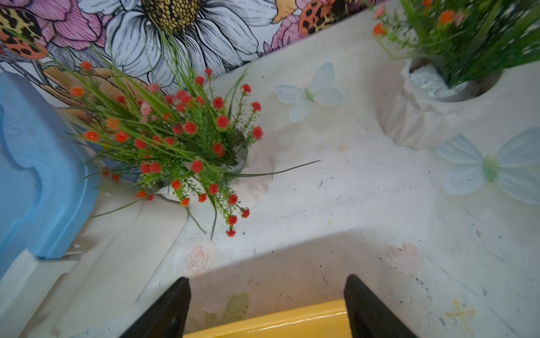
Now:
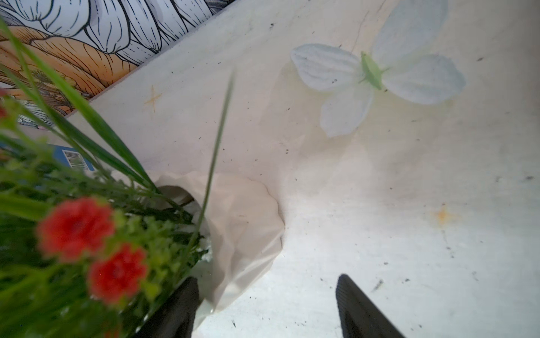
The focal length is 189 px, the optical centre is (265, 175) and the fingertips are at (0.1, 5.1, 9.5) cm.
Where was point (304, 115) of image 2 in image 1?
[280, 115]
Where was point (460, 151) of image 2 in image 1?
[345, 122]
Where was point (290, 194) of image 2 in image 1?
[276, 152]
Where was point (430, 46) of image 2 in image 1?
[330, 84]
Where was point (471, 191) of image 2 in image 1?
[351, 136]
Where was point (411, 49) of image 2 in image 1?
[324, 86]
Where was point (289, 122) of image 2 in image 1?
[274, 118]
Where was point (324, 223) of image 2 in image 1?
[293, 161]
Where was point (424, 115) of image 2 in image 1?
[331, 110]
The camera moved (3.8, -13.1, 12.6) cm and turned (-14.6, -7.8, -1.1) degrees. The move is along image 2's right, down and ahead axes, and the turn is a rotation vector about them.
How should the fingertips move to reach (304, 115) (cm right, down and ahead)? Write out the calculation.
In image 1: (280, 115)
Lens distortion: small, but non-square pixels can throw off triangulation
Depth ≈ 17.3 cm
Right of the camera ≈ 3.6 cm
Down from the camera ≈ -5.0 cm
Offset = (right, down, depth) - fingertips = (3.6, -5.0, 17.3) - (0.1, 5.1, 9.5) = (3.5, -10.1, 7.8) cm
Is that point where the fingertips would close? no
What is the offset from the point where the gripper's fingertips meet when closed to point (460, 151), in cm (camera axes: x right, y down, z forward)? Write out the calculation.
In image 1: (345, 122)
Lens distortion: small, but non-square pixels can throw off triangulation
Depth ≈ 12.5 cm
Right of the camera = (x - centre x) * depth / focal length = (460 - 265) * 12.5 / 189 = 12.9 cm
Down from the camera = (y - centre y) * depth / focal length = (151 - 175) * 12.5 / 189 = -1.6 cm
Offset = (right, down, depth) - fingertips = (12.9, -1.6, 12.5) - (0.1, 5.1, 9.5) = (12.8, -6.7, 3.0) cm
Is that point where the fingertips would close? no
